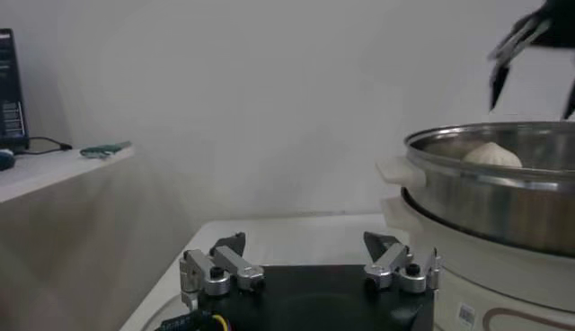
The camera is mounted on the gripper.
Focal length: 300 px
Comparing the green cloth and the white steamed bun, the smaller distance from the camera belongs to the white steamed bun.
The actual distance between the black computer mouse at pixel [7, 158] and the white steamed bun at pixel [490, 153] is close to 0.74 m.
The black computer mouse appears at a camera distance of 0.47 m.
